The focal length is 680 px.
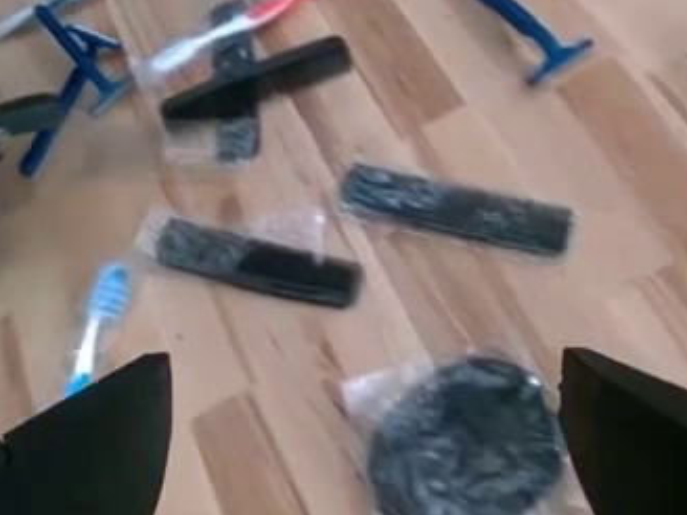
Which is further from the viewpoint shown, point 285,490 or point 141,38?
point 141,38

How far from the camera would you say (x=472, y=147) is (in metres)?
0.39

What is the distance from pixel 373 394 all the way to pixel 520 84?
0.20m

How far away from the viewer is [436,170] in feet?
1.27

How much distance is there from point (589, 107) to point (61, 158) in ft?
1.11

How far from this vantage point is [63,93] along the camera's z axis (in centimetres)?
46.7

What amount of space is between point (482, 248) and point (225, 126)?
180 mm

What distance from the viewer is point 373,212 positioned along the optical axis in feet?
1.26

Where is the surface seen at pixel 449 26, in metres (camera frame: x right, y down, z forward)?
(0.065, -0.143, 0.420)

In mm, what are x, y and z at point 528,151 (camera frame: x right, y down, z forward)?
(102, -58, 378)

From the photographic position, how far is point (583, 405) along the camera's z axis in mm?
99

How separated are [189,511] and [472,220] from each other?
0.21 m

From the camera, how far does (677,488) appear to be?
7.9 centimetres

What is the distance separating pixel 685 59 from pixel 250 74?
0.829 ft

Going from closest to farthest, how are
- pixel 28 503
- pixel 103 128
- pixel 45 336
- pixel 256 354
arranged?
pixel 28 503 < pixel 256 354 < pixel 45 336 < pixel 103 128

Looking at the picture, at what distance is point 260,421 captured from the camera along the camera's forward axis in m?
0.36

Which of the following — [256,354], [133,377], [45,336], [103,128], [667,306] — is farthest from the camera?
[103,128]

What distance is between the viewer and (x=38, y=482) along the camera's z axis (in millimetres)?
63

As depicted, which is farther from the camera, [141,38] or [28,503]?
[141,38]

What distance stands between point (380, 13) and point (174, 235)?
0.19 m

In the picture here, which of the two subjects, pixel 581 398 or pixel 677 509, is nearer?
pixel 677 509

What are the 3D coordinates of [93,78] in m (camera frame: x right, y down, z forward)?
(-0.172, -0.123, 0.456)

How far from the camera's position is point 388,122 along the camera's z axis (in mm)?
405
